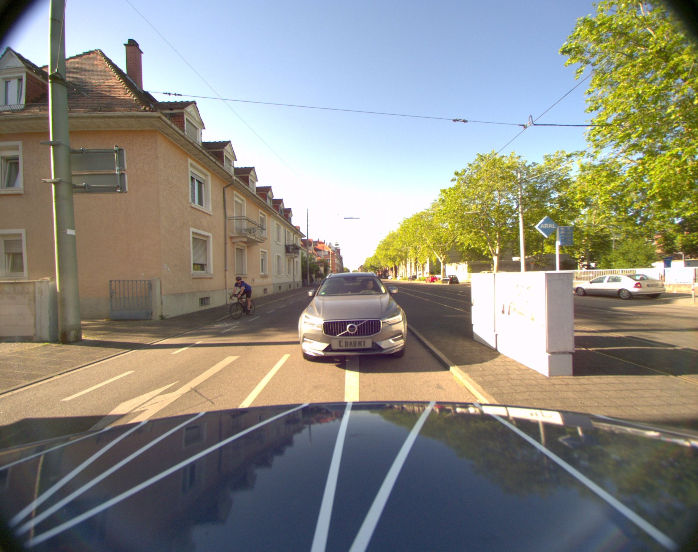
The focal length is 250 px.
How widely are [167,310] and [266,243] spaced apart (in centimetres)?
1193

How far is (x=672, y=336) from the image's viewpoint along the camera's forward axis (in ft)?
18.3

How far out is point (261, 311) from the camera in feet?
42.3

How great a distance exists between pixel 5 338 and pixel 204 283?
6370 millimetres

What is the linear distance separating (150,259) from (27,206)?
5007mm

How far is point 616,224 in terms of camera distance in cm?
3774

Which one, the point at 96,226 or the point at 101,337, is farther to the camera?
the point at 96,226

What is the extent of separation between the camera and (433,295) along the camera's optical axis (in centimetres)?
1779

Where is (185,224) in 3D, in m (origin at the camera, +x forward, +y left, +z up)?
(10.77, 7.23, 2.40)

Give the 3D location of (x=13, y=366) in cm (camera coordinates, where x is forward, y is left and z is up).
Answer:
(479, 659, -172)

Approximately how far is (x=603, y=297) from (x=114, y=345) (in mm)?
24129

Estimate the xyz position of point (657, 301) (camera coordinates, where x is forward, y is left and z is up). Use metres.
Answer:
(12.83, -16.06, -1.21)

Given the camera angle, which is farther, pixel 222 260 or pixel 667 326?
pixel 222 260

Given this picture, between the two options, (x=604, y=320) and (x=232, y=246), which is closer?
(x=604, y=320)

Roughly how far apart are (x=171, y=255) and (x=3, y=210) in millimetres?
6074

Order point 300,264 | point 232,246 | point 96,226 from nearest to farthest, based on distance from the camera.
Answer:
point 96,226
point 232,246
point 300,264

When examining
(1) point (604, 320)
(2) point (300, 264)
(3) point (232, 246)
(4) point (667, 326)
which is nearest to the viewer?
(4) point (667, 326)

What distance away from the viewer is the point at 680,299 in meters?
12.9

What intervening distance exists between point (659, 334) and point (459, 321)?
435 centimetres

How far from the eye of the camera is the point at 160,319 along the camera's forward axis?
9.20 meters

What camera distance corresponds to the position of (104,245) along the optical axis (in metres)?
9.21

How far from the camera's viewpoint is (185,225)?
10.8 meters

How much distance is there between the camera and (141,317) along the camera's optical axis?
8906 millimetres
